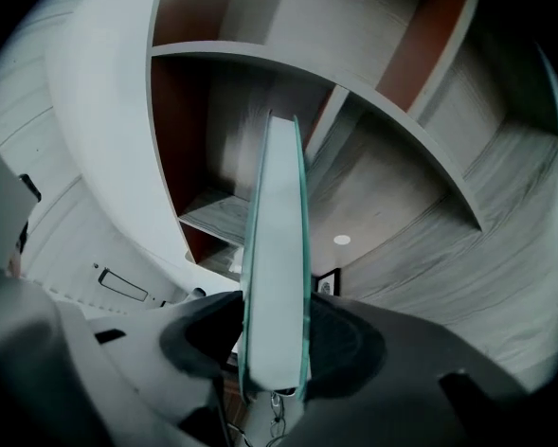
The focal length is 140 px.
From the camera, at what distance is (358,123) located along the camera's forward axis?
19.6 centimetres

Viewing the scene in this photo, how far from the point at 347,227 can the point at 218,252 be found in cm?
49.2

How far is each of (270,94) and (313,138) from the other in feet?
0.507

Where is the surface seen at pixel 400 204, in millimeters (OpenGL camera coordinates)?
(287, 46, -283)

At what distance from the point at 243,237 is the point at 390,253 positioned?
40.4 cm

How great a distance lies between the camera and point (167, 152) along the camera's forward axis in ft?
0.597

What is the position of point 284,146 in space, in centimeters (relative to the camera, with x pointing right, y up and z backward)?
(0.5, 6.9, -11.9)

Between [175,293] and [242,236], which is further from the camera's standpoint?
[175,293]

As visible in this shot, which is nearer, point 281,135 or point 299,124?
point 281,135

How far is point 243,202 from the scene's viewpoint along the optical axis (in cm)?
36.5

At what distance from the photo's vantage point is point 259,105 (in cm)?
20.3

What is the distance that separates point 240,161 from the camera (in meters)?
0.292

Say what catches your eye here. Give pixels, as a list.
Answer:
- book [279, 248]

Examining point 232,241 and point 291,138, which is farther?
point 232,241

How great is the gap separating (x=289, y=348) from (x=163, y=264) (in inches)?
83.65

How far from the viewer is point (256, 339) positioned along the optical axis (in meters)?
0.070

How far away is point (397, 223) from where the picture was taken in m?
0.324

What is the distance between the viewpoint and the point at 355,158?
0.792ft
